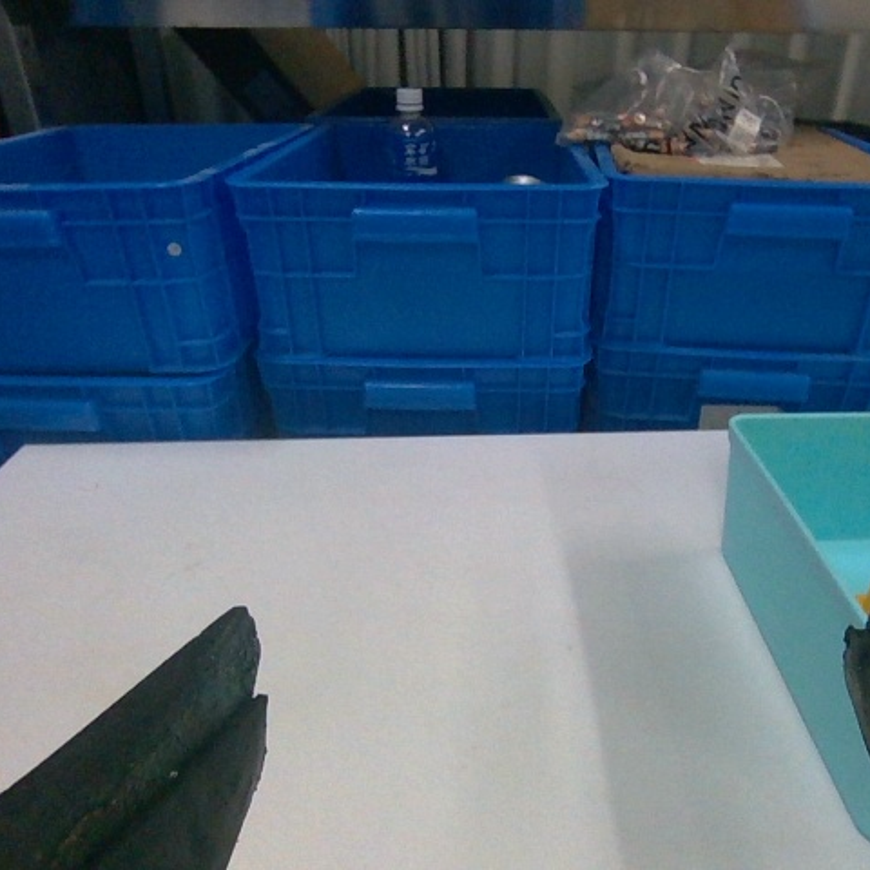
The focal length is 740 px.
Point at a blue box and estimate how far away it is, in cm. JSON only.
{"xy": [464, 263], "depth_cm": 62.7}
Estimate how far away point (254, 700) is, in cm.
10.3
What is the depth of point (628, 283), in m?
0.681
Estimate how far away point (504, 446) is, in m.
0.638
